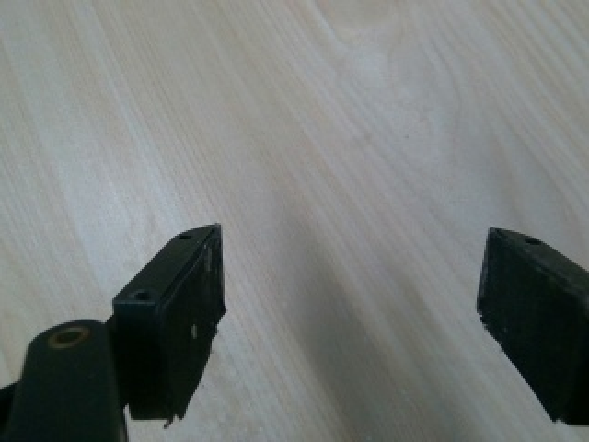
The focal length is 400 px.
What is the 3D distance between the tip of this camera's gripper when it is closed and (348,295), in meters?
0.031

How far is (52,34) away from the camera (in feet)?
0.566

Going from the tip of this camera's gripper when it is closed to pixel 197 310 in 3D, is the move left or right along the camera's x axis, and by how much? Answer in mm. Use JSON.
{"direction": "left", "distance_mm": 33}

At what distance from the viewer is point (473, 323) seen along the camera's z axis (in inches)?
5.10

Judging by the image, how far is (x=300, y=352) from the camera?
5.29 inches

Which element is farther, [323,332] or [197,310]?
[323,332]

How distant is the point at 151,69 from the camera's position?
16.4 centimetres

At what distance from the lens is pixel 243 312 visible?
0.457ft

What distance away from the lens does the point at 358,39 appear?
0.156 metres

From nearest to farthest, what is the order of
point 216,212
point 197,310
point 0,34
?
point 197,310 → point 216,212 → point 0,34

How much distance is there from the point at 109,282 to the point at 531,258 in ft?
0.441

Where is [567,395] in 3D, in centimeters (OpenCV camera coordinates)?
(4.5, 2.9, 6.3)

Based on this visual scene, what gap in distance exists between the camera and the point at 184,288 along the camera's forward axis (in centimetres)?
7.5

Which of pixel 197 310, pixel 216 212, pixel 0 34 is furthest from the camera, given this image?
pixel 0 34

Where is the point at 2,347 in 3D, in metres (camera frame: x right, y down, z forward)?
(-0.104, 0.045, 0.146)

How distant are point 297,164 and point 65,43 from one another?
11.3 centimetres

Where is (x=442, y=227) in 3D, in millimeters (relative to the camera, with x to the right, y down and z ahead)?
(52, 2, 137)

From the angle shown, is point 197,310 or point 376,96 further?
point 376,96

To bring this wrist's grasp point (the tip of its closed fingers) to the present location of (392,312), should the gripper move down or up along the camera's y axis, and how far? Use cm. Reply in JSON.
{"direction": "down", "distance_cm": 2.4}

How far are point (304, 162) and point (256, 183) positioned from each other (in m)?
0.019

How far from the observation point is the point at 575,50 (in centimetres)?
14.5

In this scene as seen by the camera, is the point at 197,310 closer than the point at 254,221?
Yes

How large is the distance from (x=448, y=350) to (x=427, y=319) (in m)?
0.012

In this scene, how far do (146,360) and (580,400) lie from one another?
0.072m

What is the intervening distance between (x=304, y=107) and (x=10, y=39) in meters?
0.131

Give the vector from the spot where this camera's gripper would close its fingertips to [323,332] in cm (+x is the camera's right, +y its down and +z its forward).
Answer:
(-0.4, 3.1, 2.3)

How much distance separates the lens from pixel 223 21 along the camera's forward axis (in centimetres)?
16.5
